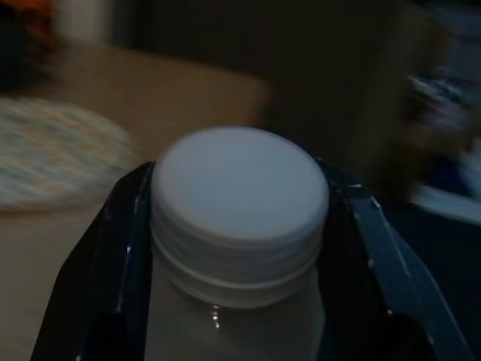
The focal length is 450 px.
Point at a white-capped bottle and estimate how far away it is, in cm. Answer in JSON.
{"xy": [238, 232], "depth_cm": 7.4}
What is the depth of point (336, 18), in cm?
87.9
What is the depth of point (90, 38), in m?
0.87
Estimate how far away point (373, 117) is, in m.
0.92
